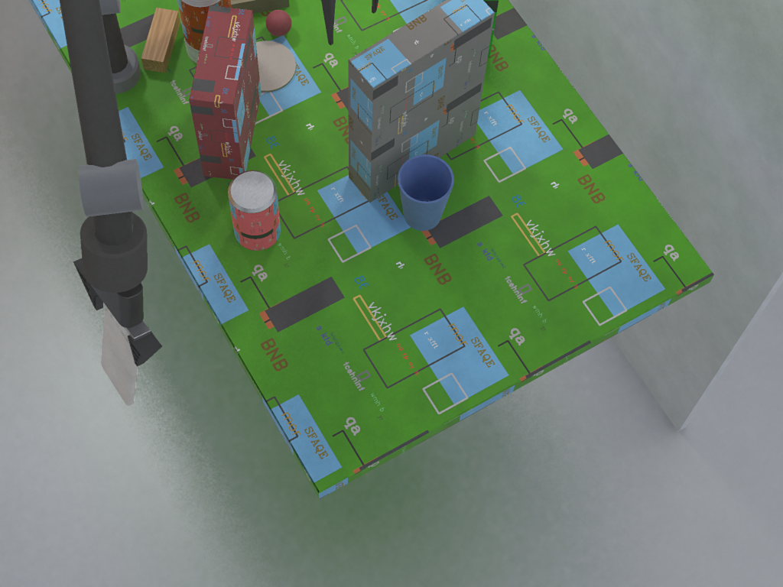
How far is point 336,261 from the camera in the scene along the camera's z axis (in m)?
1.968

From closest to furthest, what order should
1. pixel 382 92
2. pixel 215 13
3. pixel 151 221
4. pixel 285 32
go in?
pixel 382 92
pixel 215 13
pixel 285 32
pixel 151 221

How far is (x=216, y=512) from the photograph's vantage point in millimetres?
2732

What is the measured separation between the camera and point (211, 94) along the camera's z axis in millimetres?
1838

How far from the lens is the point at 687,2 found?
6.654 feet

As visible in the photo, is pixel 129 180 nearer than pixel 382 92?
Yes

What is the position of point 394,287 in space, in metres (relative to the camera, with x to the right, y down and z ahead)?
(0.005, -0.009, 1.954)

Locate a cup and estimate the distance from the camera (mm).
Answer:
(424, 186), 1986 mm

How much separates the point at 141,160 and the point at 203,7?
24.2 cm

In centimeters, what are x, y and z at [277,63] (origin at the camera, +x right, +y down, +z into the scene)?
(-17.2, -34.8, 210.0)

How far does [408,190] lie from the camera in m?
1.977

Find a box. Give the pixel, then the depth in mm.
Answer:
(225, 92), 1840 mm

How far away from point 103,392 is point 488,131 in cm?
114.7

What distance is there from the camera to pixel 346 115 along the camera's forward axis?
2070mm

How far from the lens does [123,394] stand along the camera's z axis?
1.740 metres

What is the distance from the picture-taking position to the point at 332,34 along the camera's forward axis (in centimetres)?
179.3

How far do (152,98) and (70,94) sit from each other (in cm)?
112.6

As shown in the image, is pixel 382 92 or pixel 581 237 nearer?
pixel 382 92

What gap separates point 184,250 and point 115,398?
0.939 m
